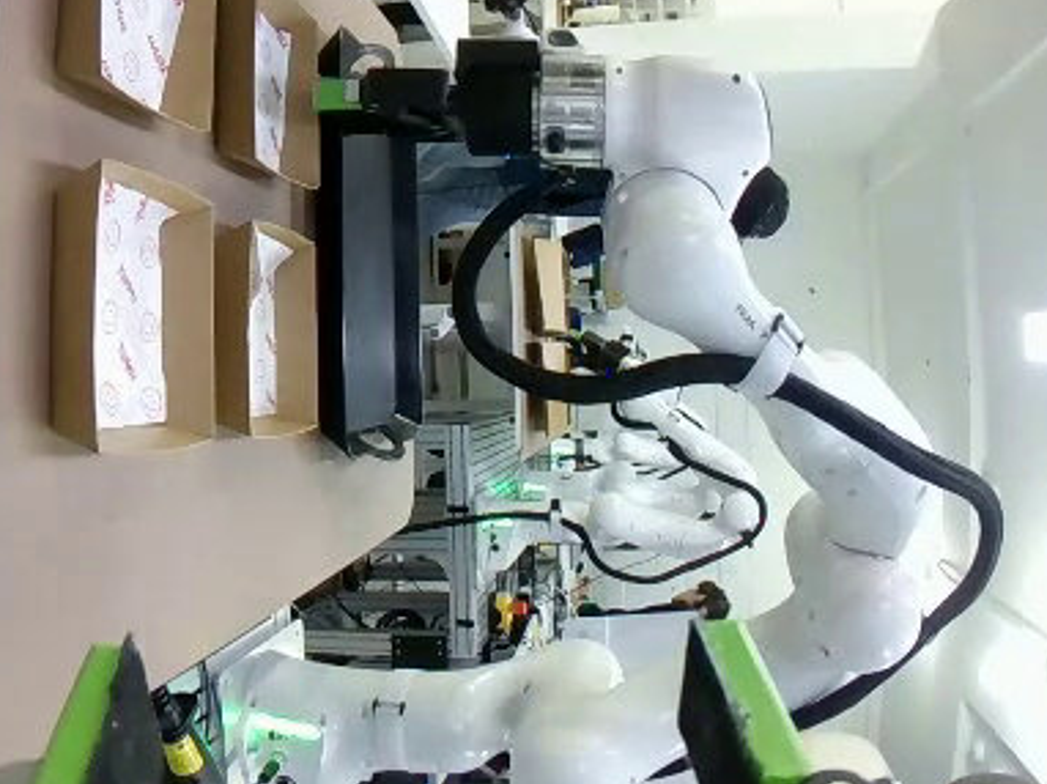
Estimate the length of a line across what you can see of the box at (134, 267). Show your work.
True size: about 15.7 cm
Edge pixels: (134, 168), (134, 450)
Size in pixels = 450 - 168 = 282 px
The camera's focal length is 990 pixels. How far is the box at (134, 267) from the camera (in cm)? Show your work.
Depth = focal length * true size / size in pixels = 990 * 15.7 / 282 = 55.1 cm
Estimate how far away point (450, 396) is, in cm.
282.2
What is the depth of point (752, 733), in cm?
10.2
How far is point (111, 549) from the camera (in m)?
0.523
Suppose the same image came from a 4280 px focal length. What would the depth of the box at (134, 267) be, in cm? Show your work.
Depth = focal length * true size / size in pixels = 4280 * 15.7 / 282 = 238.3 cm
